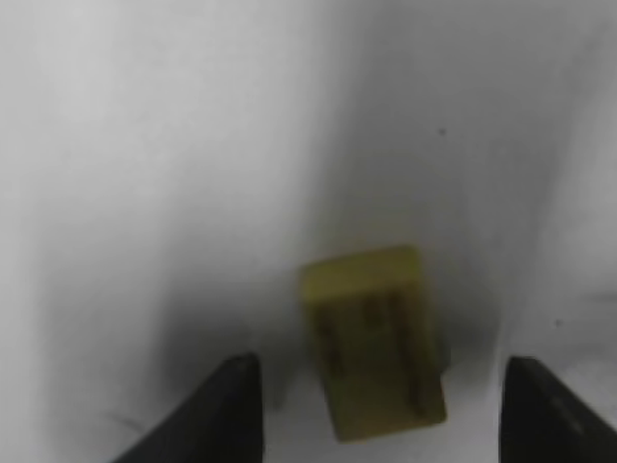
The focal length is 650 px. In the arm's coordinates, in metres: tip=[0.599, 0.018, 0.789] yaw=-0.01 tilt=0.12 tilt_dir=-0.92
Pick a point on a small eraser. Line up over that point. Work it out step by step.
Small eraser: pixel (375, 344)
Spot straight below the gripper: (381, 421)
Gap right in the image ~ -0.001 m
Gap up in the image ~ 0.017 m
Image right, in the arm's axes = (cos(yaw), sin(yaw)) = (cos(-0.01), sin(-0.01)) = (1.000, -0.010)
Image up, in the arm's axes = (-sin(yaw), cos(yaw)) = (0.010, 1.000)
Move = gap right * image right + gap up * image up = -0.001 * (1.000, -0.010) + 0.017 * (0.010, 1.000) = (-0.001, 0.017) m
Target = tip + move = (0.599, 0.018) + (-0.001, 0.017) = (0.598, 0.035) m
Length of the move = sqrt((-0.001)**2 + 0.017**2) = 0.017 m
Lined up already (within 0.02 m)? 0.017 < 0.02, so yes
